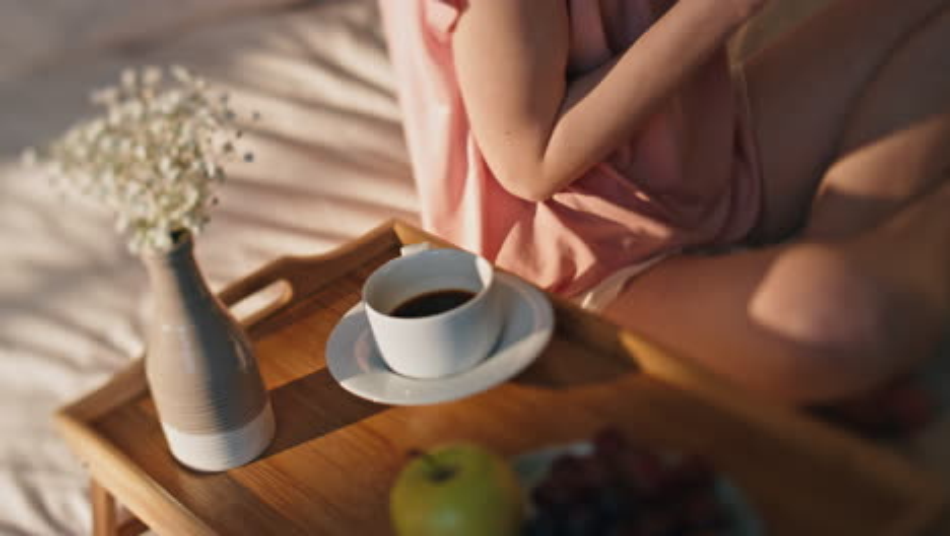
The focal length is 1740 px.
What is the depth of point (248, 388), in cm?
115.6
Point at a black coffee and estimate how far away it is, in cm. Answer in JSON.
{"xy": [431, 303], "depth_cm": 116.7}
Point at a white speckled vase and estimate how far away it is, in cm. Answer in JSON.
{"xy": [201, 370], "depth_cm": 113.2}
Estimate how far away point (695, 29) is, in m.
1.20
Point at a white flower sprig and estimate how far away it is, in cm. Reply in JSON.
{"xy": [149, 155], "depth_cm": 107.0}
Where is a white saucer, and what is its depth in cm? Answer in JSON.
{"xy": [480, 378], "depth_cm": 114.5}
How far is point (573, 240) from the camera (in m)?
1.28
